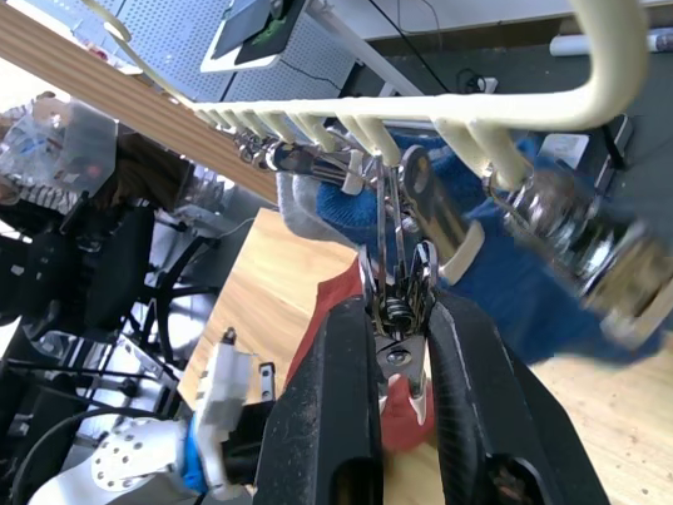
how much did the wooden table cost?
i can't tell what the table cost from a photo.

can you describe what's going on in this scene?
a black gripper is reaching up toward a cream-coloured rack with metal clips and blue, grey and red fabric items around it. there's a light wooden table below, and a white robot arm sits at the lower left. the background looks like a cluttered workspace with black chairs and cables.

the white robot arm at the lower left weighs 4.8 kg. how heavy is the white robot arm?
4.8 kg

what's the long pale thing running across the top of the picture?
it's a cream-coloured plastic bar with a row of loops along its underside, like part of a hanging rack.

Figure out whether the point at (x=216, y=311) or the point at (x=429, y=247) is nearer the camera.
the point at (x=429, y=247)

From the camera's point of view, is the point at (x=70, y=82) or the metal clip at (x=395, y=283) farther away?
the point at (x=70, y=82)

